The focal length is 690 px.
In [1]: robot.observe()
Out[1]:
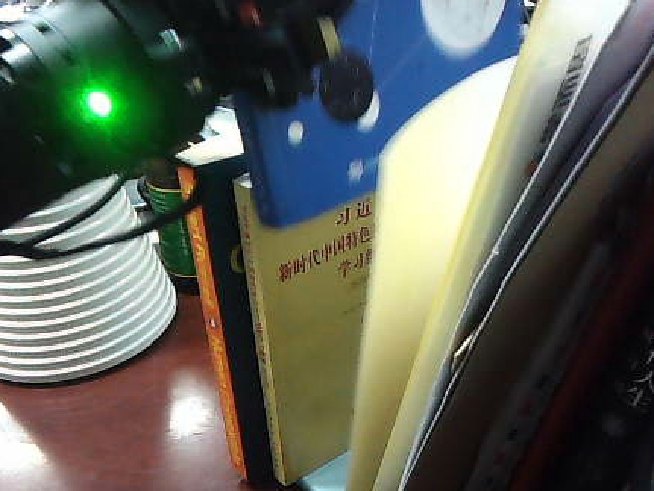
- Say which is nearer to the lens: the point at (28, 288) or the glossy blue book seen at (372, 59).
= glossy blue book seen at (372, 59)
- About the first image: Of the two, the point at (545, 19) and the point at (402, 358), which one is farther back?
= point at (402, 358)
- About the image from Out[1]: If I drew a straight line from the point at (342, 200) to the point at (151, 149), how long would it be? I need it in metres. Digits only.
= 0.118
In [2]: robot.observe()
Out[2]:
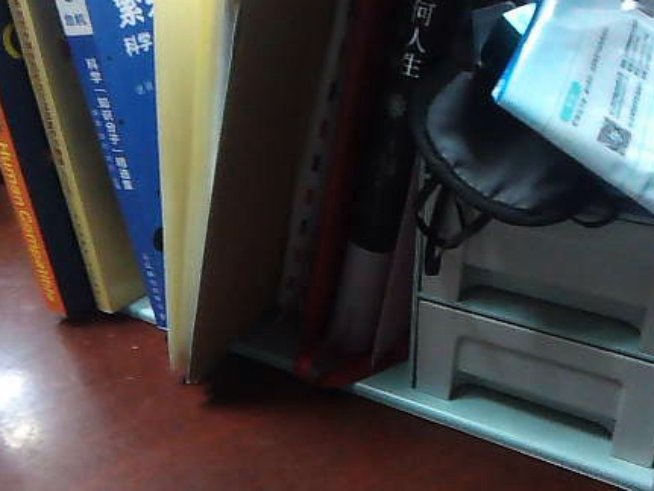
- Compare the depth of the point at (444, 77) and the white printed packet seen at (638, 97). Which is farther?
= point at (444, 77)
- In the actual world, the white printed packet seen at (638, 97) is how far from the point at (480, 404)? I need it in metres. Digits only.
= 0.171
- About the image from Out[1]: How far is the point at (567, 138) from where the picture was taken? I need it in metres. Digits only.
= 0.169
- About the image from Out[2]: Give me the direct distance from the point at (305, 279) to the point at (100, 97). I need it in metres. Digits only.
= 0.136
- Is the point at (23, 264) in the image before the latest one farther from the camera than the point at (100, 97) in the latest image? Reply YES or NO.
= YES
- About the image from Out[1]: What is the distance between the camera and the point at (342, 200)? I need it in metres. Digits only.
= 0.337
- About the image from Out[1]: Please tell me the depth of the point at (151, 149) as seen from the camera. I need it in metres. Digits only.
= 0.242
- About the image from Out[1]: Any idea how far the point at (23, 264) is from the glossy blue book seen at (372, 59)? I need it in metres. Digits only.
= 0.310
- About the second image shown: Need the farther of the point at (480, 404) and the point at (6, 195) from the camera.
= point at (6, 195)
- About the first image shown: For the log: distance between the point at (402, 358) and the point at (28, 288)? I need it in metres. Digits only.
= 0.350
